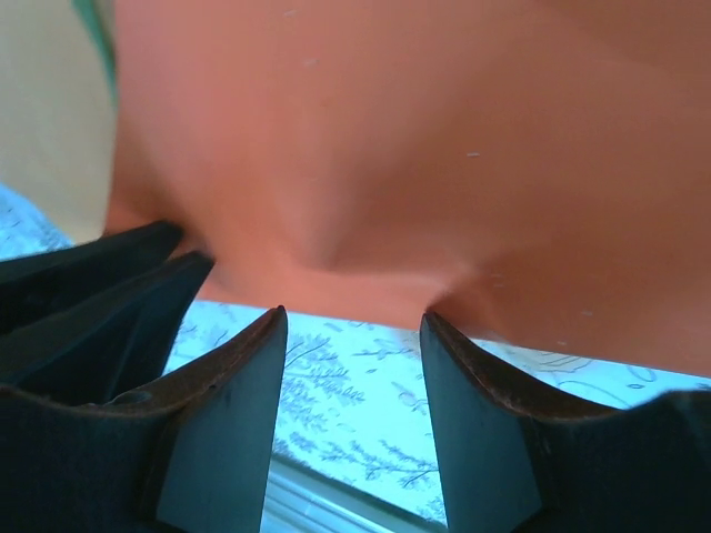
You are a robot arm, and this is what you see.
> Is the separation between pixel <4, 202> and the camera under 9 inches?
no
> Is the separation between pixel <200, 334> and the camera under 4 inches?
no
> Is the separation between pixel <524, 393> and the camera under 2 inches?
no
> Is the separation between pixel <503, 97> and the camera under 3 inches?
no
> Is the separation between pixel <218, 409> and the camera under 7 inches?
yes
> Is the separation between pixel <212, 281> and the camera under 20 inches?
yes
